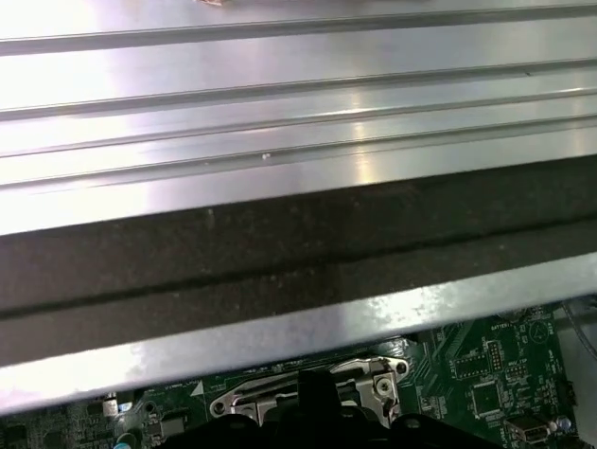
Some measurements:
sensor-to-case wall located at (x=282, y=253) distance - 43 millimetres
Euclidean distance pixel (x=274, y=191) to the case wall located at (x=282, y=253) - 184 millimetres
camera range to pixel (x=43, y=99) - 207 millimetres
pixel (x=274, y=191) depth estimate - 225 millimetres
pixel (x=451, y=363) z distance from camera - 199 millimetres
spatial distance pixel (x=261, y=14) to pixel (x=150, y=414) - 230 millimetres
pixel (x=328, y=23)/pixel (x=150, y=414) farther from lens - pixel (x=328, y=23)
